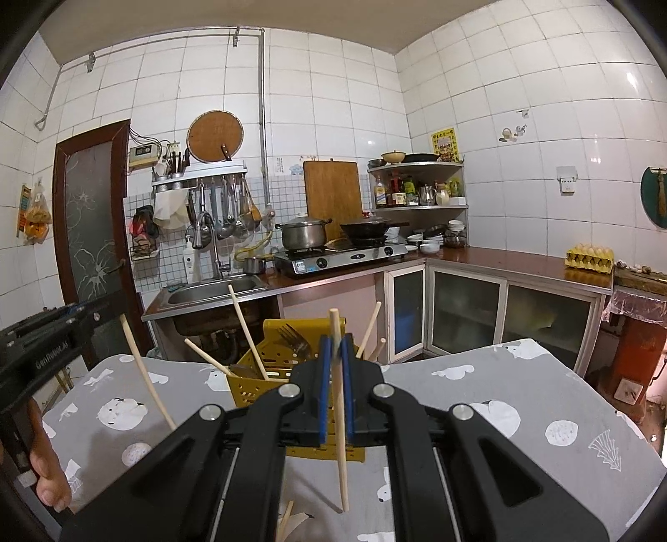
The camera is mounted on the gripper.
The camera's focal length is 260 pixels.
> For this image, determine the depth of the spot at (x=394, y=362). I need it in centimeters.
151.1 cm.
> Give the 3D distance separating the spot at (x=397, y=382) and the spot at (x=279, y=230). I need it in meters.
1.382 m.
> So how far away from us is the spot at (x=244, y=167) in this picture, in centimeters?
141.2 cm.
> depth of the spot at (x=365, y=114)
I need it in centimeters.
181.8 cm.
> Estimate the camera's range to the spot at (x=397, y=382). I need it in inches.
15.7 in.
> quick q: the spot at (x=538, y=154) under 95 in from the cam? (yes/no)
Yes.
